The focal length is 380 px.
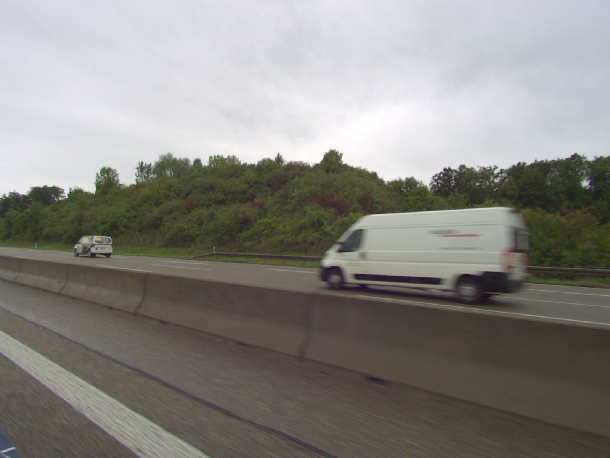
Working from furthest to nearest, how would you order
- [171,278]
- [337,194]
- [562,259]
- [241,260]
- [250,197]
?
[250,197], [337,194], [241,260], [171,278], [562,259]

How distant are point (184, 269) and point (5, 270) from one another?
29.0ft

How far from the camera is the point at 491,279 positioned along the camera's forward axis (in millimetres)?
9724

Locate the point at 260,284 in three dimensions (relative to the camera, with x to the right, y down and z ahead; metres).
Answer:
(-1.53, 1.86, 13.02)

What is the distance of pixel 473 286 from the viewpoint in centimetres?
1002

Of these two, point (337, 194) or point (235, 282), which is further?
point (337, 194)

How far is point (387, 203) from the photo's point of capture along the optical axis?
37.2 metres

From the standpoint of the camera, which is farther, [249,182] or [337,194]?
[249,182]

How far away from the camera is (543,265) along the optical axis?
30.0 ft

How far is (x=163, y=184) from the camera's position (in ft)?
217

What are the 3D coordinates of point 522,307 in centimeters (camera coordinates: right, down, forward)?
(512, 181, 939)

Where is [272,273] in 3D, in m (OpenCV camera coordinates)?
(-1.68, 2.24, 19.53)

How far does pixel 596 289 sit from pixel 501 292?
179cm

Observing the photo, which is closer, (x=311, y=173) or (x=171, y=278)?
(x=171, y=278)

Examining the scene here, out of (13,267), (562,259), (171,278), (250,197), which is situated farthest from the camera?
(250,197)

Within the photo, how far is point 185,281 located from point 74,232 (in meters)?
59.3

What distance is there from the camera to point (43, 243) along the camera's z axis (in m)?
73.3

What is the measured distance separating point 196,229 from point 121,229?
1773 centimetres

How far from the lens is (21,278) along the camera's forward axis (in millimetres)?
11543

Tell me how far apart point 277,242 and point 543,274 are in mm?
26709

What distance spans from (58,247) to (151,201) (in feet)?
69.6

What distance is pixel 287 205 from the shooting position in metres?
42.6

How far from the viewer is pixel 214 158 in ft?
254
